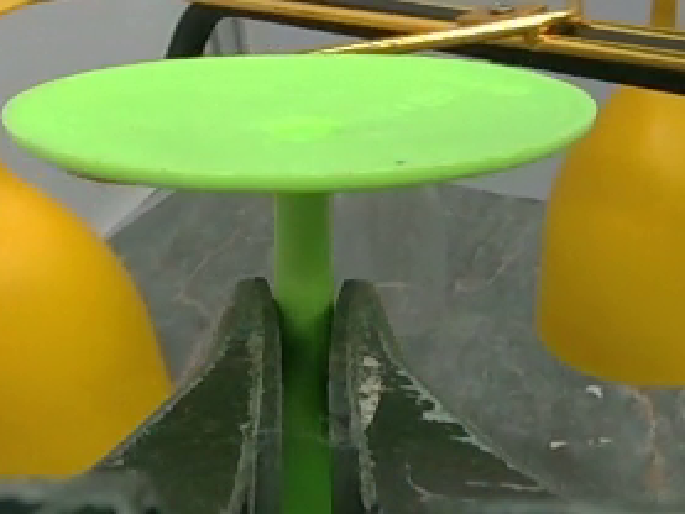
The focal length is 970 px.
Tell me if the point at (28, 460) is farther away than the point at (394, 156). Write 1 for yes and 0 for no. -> 1
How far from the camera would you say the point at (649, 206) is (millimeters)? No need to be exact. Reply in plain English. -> It's roughly 337 millimeters from the lens.
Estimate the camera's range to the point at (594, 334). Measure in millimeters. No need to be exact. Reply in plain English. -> About 362 millimeters from the camera.
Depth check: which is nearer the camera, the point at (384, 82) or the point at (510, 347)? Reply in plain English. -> The point at (384, 82) is in front.
